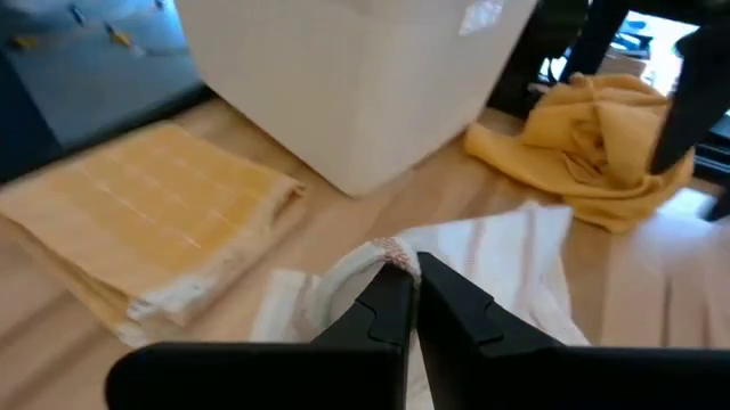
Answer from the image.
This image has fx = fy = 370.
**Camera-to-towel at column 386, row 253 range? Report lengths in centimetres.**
9.5

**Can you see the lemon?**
no

